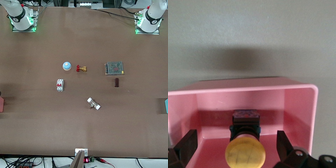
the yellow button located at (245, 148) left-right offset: 0.9cm to the right
